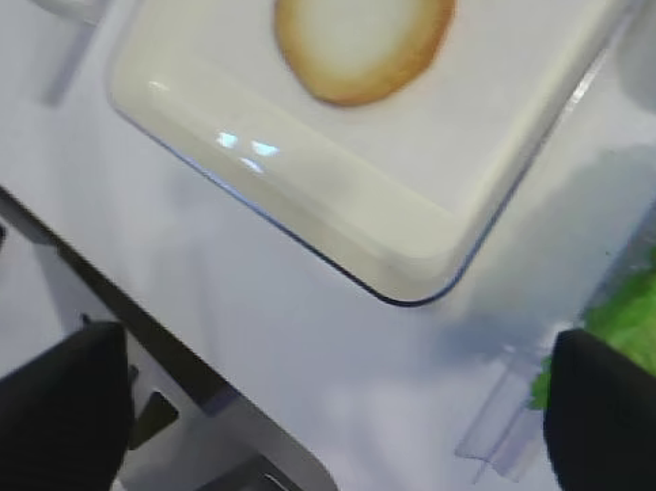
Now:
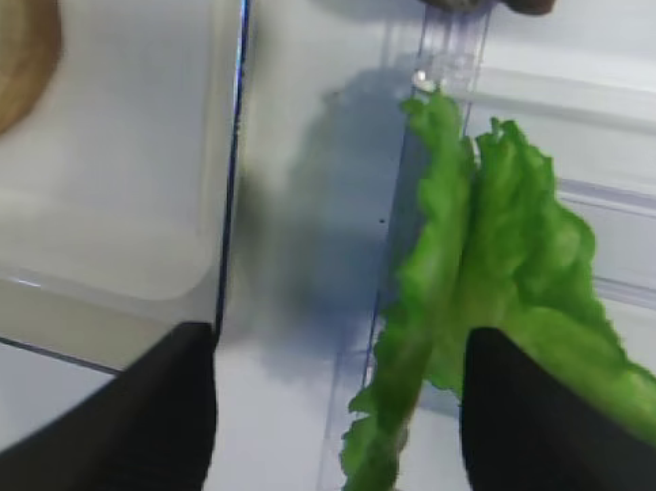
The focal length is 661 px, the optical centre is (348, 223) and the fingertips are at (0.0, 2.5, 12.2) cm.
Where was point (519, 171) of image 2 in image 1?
out of view
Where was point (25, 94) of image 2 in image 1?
[396, 83]
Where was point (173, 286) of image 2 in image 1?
[419, 248]
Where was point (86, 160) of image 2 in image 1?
[406, 141]
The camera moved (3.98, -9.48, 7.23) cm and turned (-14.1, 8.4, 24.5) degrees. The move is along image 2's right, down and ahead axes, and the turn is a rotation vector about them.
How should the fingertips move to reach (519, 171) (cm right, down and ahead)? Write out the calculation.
Match in image 1: out of view, so can't triangulate
Estimated depth ≈ 13.8 cm
Right of the camera = (x - centre x) · depth / focal length = (519 - 348) · 13.8 / 661 = 3.6 cm
Down from the camera = (y - centre y) · depth / focal length = (171 - 223) · 13.8 / 661 = -1.1 cm
Offset = (right, down, depth) - fingertips = (3.6, -1.1, 13.8) - (0.0, 2.5, 12.2) = (3.6, -3.6, 1.6) cm
Would closing now pinch that exact spot? no
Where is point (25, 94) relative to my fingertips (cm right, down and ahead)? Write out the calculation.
Match in image 1: (396, 83)
Lens distortion: small
Corrected for the turn = (396, 83) rotated by (14.1, -8.4, -24.5) degrees = (196, -84)
Parallax in y = -84 - 94 = -178 px
Pixels from centre = -84 - 223 = -307 px
Depth = (focal length · move down - pixels from centre · move ahead) / parallax = (661 · (-9.48) - (-307) · 7.23) / (-178) = (-6266.28 - (-2219.61)) / (-178) = -4046.67 / (-178) = 22.7 cm
Right of the camera = (x - centre x) · depth / focal length = (25 - 348) · 22.7 / 661 = -11.1 cm
Down from the camera = (y - centre y) · depth / focal length = (94 - 223) · 22.7 / 661 = -4.4 cm
Offset = (right, down, depth) - fingertips = (-11.1, -4.4, 22.7) - (0.0, 2.5, 12.2) = (-11.1, -6.9, 10.5) cm
Would closing now pinch that exact spot? no
